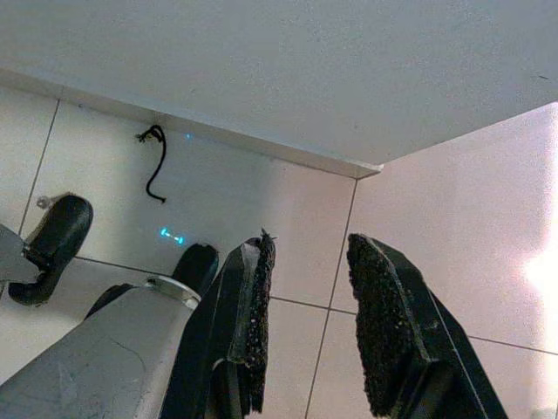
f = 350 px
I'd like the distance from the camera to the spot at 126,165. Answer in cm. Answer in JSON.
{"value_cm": 66.2}
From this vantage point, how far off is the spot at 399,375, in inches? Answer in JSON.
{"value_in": 2.9}
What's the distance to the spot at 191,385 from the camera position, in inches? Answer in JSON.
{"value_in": 2.5}
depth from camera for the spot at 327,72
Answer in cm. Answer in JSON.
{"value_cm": 31.6}
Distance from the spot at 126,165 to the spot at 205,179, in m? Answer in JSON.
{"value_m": 0.147}
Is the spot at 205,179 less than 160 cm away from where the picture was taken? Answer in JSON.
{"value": true}
